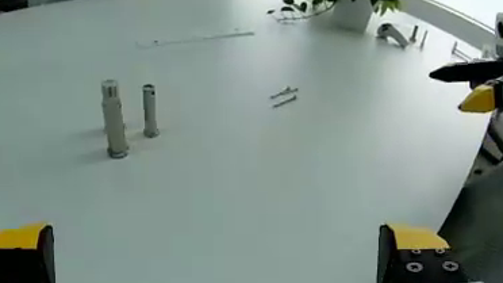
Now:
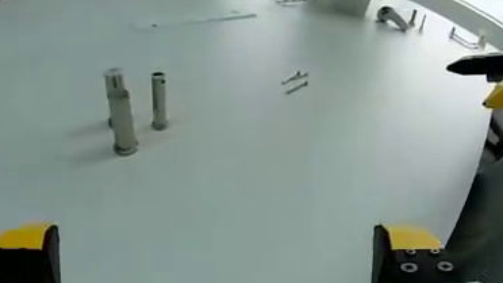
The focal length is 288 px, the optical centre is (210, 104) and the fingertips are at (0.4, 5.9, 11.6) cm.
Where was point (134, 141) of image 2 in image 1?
[125, 146]
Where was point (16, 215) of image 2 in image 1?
[17, 215]
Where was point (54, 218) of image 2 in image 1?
[49, 219]
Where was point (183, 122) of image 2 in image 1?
[173, 131]
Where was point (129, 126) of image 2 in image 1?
[121, 133]
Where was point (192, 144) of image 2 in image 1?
[187, 151]
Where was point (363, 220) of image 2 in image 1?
[355, 225]
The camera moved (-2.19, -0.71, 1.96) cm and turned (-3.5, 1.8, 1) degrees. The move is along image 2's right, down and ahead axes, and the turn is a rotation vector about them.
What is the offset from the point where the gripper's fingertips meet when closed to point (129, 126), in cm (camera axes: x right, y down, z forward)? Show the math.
Match in image 1: (121, 133)
Lens distortion: small
With the camera's turn undone = (121, 133) rotated by (3.5, -1.8, -1) degrees = (112, 117)
Shift in x = 112 - 129 = -17 px
Pixels from centre = 112 - 210 = -98 px
Depth = (focal length · move right - pixels from centre · move ahead) / shift = (288 · (-2.19) - (-98) · 1.96) / (-17) = (-630.72 - (-192.08)) / (-17) = -438.64 / (-17) = 25.8 cm
Right of the camera ≈ -7.5 cm
Down from the camera ≈ 2.1 cm
From the fingertips = (right, down, depth) - fingertips = (-7.5, 2.1, 25.8) - (0.4, 5.9, 11.6) = (-7.9, -3.8, 14.2) cm
Between the fingers? no
